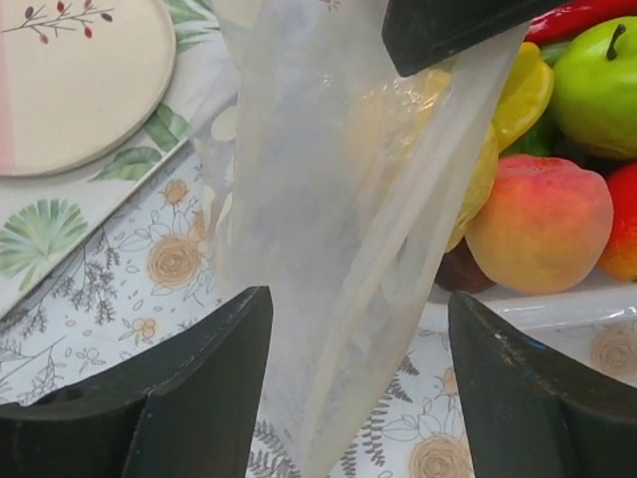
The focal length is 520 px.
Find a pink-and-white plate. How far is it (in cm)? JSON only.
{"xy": [55, 63], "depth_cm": 42.3}
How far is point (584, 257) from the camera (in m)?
0.259
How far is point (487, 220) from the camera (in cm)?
26.4
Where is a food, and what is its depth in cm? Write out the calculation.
Location: (540, 221)
Opposite edges: (510, 288), (573, 163)
Span in pixels = √((573 − 510)² + (288 − 163)²) = 140 px
Physical span ≈ 7.2 cm
Depth = focal length × physical span ÷ span in pixels = 520 × 7.2 ÷ 140 = 26.7 cm
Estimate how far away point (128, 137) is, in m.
0.411
